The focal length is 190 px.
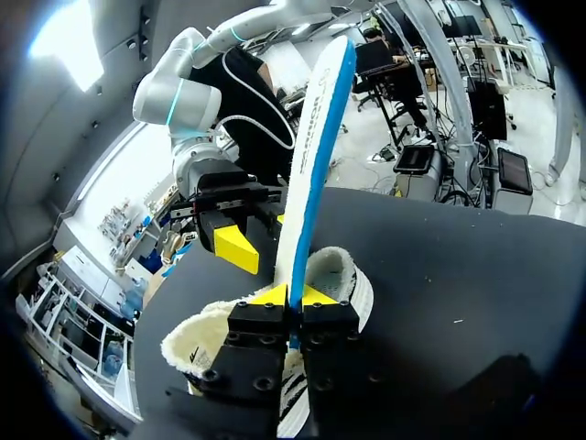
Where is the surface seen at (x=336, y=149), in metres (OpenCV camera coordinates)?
(0.525, -0.834, 2.313)

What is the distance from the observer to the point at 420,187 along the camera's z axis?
828 millimetres

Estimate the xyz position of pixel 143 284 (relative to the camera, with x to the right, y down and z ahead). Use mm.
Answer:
(-2572, 1167, 2381)

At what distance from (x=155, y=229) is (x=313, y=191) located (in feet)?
14.72

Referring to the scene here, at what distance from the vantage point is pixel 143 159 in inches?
127.95

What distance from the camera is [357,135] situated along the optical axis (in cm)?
230.7

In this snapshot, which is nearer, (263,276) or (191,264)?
(263,276)

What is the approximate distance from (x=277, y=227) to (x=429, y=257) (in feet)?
0.50

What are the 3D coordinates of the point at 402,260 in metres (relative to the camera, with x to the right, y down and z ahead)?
(0.109, 0.045, 0.171)

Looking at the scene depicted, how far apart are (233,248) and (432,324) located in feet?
0.56

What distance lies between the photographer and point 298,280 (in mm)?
95

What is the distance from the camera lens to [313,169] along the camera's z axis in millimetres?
77

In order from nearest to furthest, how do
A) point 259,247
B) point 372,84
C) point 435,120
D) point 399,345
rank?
point 399,345
point 259,247
point 435,120
point 372,84

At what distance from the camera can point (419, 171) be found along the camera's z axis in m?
0.78

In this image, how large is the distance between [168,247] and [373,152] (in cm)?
199.7

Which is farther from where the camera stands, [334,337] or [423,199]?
[423,199]

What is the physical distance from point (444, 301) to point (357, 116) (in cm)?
330.0

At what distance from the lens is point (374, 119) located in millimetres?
2390

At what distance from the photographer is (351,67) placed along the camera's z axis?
0.06m

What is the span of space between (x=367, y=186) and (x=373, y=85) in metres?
0.91

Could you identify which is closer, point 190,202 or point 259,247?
point 190,202

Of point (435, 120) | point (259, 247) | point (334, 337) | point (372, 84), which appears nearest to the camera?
point (334, 337)

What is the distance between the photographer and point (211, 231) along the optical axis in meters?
0.15
